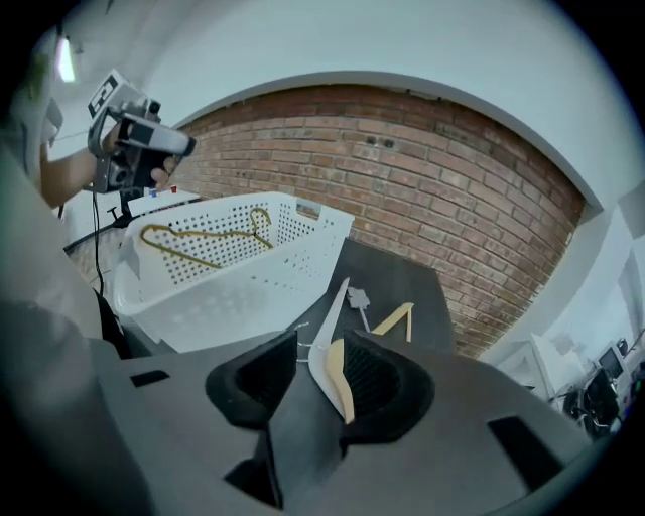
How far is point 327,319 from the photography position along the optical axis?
325mm

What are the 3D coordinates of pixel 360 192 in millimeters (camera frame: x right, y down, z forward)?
(175, -271, 626)

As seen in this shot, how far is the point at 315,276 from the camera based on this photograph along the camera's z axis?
0.283 m

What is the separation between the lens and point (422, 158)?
0.461 m

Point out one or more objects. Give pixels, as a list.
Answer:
- wooden hanger [342,382]
- white hanger [332,329]

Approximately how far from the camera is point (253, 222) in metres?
0.386

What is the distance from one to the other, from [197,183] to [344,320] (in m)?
1.656

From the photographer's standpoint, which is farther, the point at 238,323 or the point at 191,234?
the point at 191,234

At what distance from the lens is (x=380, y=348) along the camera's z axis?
0.072m

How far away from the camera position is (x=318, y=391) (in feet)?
0.668

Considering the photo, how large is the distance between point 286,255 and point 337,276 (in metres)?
0.316

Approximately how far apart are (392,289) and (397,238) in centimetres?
28.3

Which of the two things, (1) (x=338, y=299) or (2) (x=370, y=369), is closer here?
(2) (x=370, y=369)

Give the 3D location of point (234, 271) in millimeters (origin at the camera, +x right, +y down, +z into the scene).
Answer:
(-77, 15, 126)

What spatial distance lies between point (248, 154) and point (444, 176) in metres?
1.017

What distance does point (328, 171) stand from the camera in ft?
2.113

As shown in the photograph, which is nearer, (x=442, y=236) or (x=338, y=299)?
(x=338, y=299)

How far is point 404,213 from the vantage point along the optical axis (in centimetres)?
57.9
